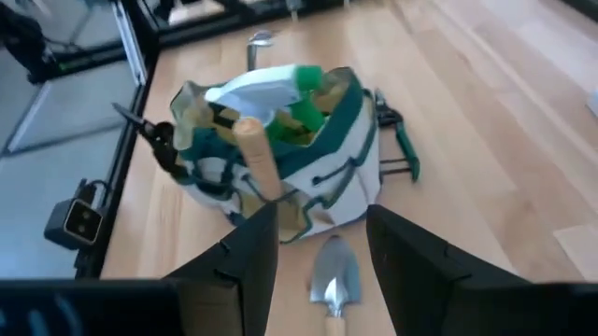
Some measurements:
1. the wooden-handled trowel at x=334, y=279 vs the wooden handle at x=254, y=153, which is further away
the wooden-handled trowel
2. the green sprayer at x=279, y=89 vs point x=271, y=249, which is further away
the green sprayer at x=279, y=89
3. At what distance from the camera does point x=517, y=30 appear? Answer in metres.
around 0.461 metres
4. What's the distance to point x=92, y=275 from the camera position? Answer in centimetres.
around 34.8 centimetres
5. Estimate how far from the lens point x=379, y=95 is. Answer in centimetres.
around 42.6 centimetres
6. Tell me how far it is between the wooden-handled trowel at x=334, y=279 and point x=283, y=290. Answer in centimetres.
around 5.1 centimetres
